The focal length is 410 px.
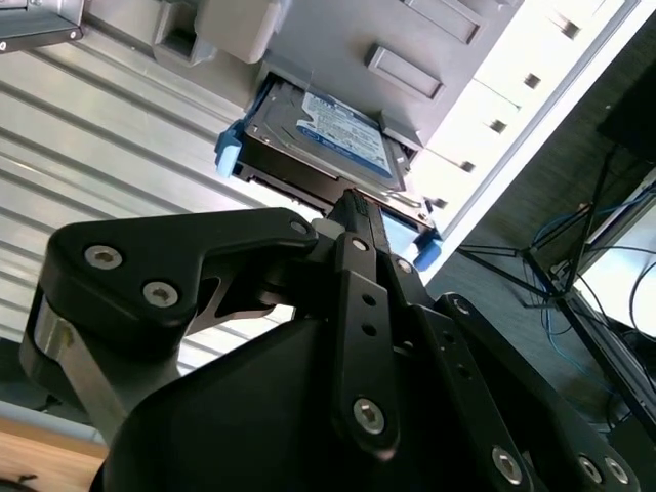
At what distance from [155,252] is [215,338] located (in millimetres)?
401

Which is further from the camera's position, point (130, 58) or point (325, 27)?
point (130, 58)

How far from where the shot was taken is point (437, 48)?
0.287m

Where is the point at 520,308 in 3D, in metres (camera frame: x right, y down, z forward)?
(0.712, 0.237, 1.486)

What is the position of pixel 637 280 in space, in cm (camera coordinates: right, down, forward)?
(96.3, 11.4, 124.5)

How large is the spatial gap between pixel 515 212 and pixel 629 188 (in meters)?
0.327

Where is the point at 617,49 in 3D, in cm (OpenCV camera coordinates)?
(21.3, -14.2, 29.4)

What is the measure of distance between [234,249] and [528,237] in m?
1.412

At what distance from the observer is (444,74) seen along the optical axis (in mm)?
297

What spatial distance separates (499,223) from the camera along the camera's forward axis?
1.303 m

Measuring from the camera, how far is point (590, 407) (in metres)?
1.759

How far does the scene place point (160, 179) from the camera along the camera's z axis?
1.168 ft

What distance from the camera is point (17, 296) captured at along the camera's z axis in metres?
0.426

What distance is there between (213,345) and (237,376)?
422 millimetres

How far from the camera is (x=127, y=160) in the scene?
13.64 inches

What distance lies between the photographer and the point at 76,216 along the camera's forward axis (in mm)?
376

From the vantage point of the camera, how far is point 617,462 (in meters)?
0.081

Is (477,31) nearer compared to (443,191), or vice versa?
(477,31)

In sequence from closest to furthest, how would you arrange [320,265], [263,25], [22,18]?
[320,265] < [263,25] < [22,18]

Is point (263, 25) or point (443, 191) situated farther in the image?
point (443, 191)

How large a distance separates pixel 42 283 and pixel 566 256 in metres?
1.508

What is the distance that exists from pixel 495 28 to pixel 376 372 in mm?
292

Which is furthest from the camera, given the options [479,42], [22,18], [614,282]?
[614,282]
